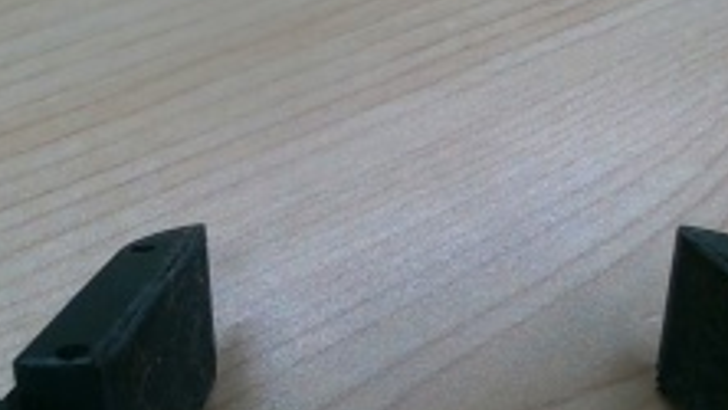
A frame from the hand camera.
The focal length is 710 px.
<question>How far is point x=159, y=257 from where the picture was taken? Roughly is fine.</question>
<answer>approx. 0.08 metres</answer>
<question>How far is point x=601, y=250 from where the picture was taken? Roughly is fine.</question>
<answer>approx. 0.12 metres</answer>
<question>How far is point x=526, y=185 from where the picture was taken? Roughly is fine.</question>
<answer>approx. 0.12 metres</answer>
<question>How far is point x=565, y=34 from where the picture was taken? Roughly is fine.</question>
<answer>approx. 0.14 metres</answer>
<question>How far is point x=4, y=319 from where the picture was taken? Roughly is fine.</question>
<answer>approx. 0.11 metres</answer>
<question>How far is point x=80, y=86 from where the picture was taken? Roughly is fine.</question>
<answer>approx. 0.14 metres</answer>
